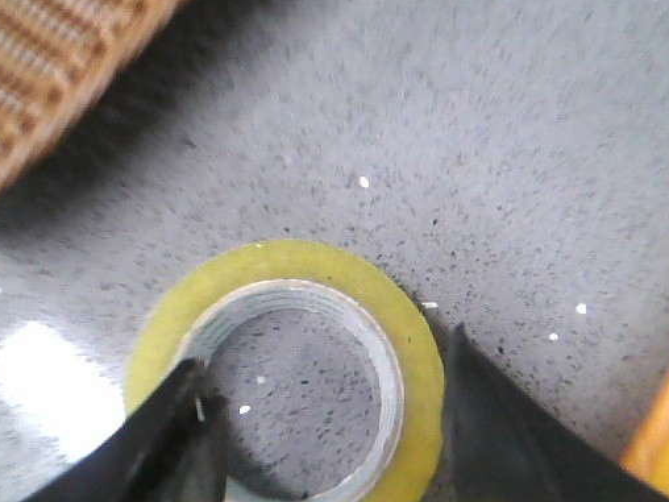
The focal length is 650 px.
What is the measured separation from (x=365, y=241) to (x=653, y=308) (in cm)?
12.5

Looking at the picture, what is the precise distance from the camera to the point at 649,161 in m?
0.299

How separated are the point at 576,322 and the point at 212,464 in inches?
8.24

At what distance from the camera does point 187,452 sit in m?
0.096

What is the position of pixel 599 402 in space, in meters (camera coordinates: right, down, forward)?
(0.108, 0.062, 0.273)

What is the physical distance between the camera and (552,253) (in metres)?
0.287

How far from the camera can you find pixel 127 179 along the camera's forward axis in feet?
0.944

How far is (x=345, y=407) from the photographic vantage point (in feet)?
0.883

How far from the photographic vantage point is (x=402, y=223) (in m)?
0.288

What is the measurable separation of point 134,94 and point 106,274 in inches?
3.35

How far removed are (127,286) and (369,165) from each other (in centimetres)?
11.9

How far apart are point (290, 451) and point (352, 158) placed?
5.07 inches

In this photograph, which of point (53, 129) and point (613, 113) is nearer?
point (53, 129)

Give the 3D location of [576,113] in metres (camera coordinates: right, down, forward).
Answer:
(0.112, -0.064, 0.304)

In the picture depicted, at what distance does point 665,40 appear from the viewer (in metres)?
0.315

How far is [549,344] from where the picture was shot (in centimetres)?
27.8

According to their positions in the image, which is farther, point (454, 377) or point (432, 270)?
point (432, 270)

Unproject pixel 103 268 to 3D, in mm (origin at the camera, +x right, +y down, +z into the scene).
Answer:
(-100, 7, 279)

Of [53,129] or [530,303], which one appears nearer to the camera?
[53,129]

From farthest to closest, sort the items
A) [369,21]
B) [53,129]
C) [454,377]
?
1. [369,21]
2. [53,129]
3. [454,377]

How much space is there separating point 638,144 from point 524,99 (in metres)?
0.055

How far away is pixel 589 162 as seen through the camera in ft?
0.978

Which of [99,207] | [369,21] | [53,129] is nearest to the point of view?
[53,129]
